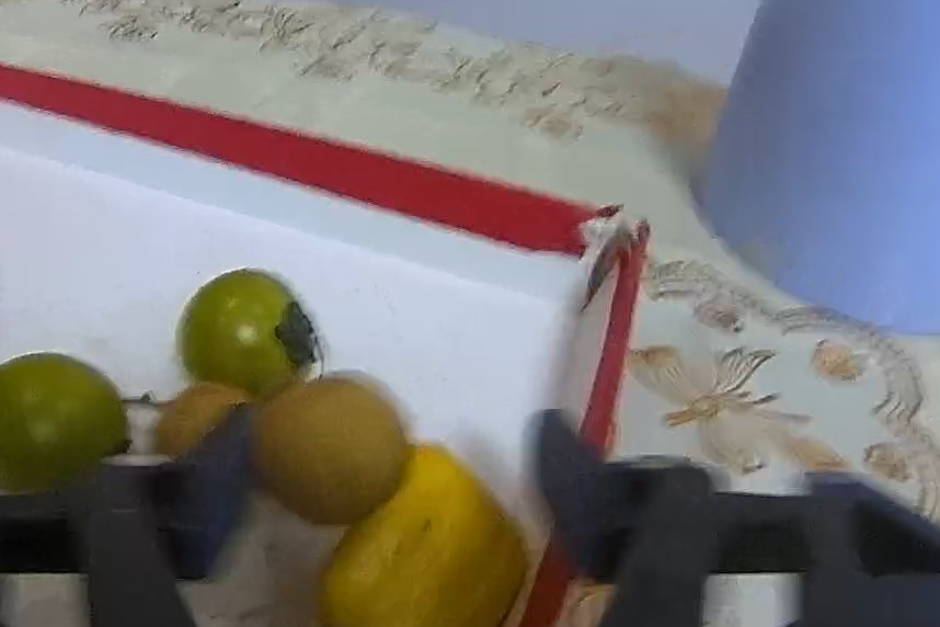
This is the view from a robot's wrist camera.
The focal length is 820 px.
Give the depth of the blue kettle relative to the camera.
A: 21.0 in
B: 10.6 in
B

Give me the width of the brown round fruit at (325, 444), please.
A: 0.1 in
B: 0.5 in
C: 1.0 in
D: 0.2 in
C

